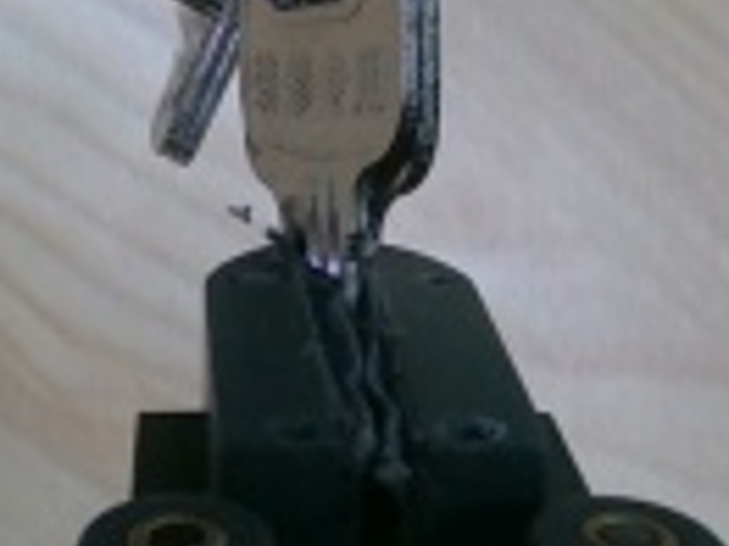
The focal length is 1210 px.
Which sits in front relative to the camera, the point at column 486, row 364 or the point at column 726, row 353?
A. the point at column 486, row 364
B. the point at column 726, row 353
A
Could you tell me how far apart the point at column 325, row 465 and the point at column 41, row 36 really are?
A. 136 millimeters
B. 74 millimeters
A
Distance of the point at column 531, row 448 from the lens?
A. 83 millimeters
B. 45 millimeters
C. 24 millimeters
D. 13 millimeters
A
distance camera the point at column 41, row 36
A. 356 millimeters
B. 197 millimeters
B
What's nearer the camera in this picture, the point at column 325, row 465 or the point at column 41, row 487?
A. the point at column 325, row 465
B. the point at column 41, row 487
A
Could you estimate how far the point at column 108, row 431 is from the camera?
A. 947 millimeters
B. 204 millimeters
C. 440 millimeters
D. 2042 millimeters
B
